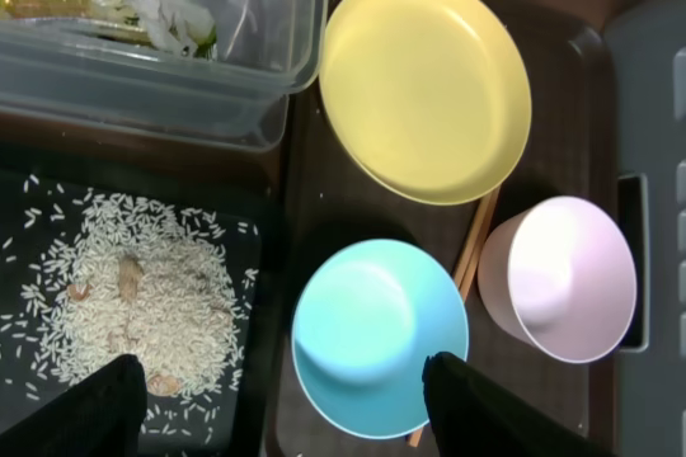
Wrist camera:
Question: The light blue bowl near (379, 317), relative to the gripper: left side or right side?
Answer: right

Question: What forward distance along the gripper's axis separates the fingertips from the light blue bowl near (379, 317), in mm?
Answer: 167

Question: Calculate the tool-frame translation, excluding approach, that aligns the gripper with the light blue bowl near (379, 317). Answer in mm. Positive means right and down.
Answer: [70, 115]

